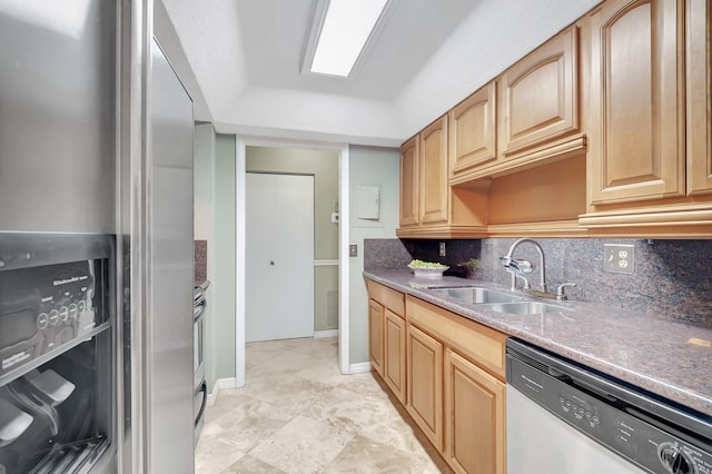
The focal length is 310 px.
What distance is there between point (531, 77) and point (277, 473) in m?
2.33

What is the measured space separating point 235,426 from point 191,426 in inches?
41.7

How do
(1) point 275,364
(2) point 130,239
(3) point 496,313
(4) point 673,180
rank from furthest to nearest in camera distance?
(1) point 275,364 > (3) point 496,313 > (4) point 673,180 > (2) point 130,239

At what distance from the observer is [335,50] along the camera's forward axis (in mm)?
1892

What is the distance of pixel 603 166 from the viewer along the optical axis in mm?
1147

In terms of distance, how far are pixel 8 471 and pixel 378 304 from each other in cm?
229

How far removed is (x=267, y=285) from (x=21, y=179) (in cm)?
337

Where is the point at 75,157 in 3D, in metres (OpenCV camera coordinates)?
(-0.45, -0.13, 0.50)

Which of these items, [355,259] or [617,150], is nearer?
[617,150]

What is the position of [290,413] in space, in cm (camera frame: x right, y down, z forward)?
(-45, 122, 218)

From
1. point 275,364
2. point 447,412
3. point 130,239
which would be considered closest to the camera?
point 130,239

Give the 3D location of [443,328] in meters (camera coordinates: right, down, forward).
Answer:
(0.44, 0.46, 1.59)

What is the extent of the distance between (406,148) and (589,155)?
1730 millimetres

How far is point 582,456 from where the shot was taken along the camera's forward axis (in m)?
0.85

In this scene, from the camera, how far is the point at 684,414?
2.13ft

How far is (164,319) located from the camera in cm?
83

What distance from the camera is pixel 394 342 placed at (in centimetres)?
228

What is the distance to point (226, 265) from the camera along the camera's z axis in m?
2.58

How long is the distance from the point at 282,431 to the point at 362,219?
5.72 feet

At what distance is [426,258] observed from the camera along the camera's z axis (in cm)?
302

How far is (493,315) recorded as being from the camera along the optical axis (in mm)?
1264

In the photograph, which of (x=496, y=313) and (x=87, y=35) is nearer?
(x=87, y=35)
